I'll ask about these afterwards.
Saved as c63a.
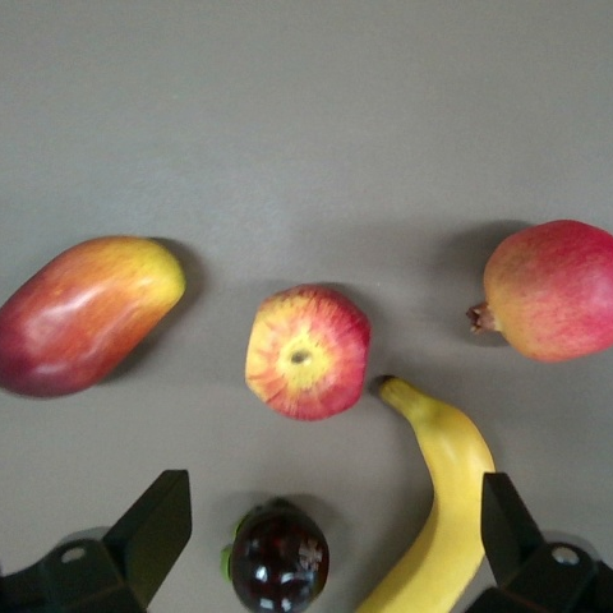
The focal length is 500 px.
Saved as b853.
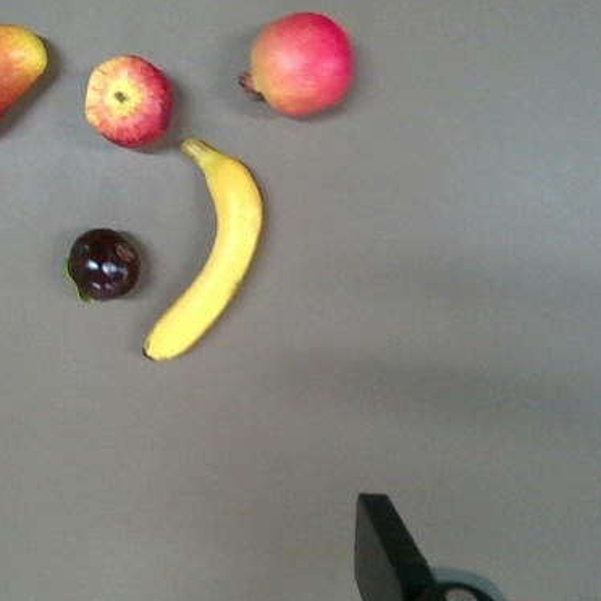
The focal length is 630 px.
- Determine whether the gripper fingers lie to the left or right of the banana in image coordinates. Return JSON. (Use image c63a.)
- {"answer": "left"}
